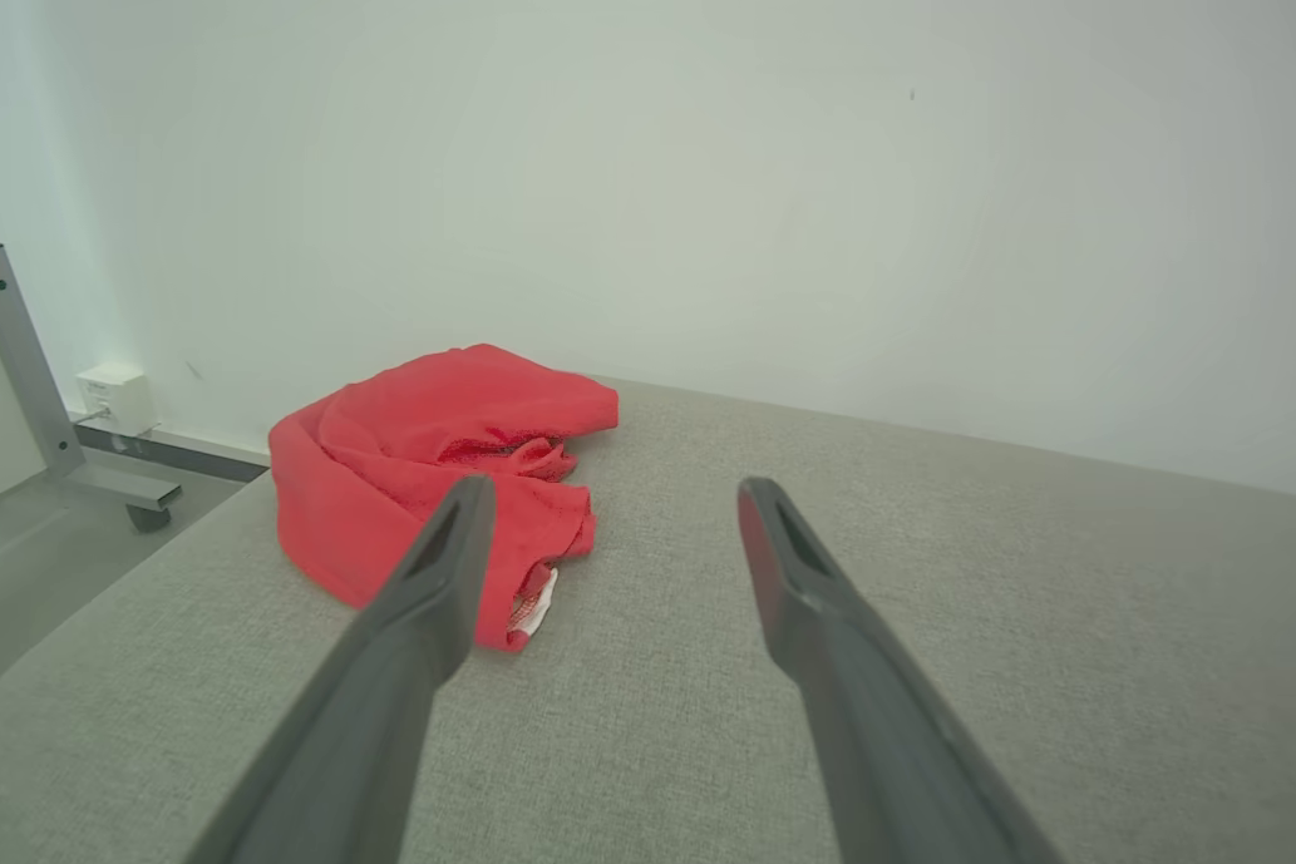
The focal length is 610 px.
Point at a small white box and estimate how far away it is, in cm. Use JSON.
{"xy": [114, 394], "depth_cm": 87.2}
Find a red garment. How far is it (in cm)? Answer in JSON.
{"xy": [418, 465], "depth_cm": 32.4}
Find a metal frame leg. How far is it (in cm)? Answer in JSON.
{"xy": [21, 364], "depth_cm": 77.0}
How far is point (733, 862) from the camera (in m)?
0.198
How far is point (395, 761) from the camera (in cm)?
6.8
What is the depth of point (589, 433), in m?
0.425
